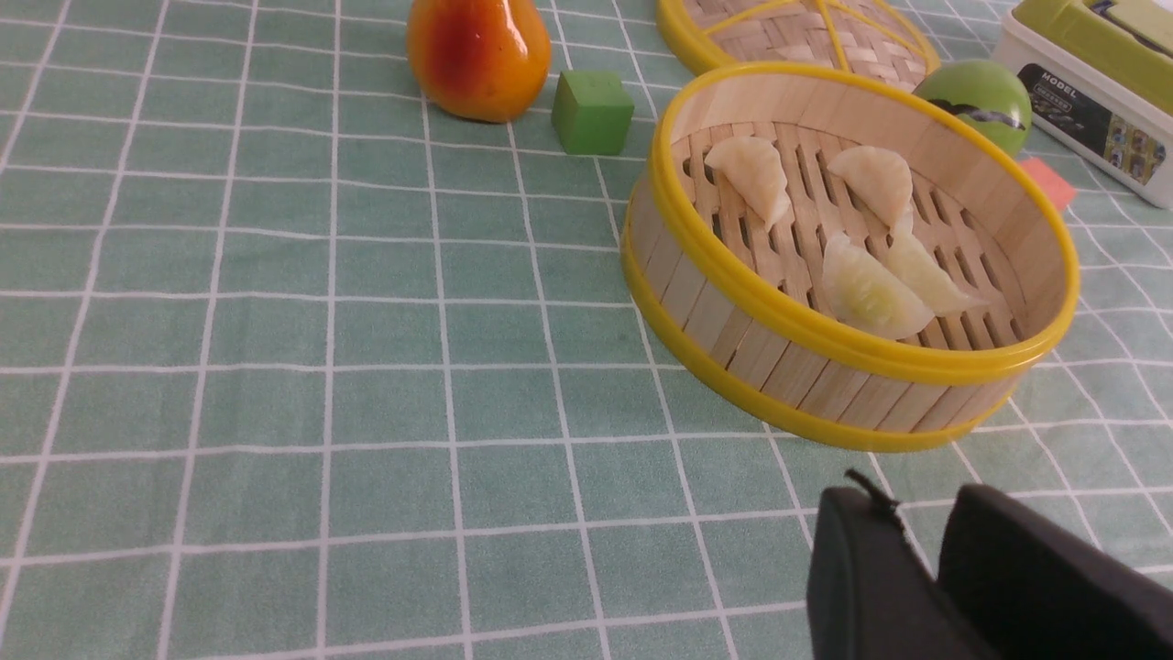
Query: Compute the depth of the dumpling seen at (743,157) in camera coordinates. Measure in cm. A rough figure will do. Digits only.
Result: 44
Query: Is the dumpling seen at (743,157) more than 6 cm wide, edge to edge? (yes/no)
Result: No.
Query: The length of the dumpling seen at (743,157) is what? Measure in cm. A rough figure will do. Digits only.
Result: 5
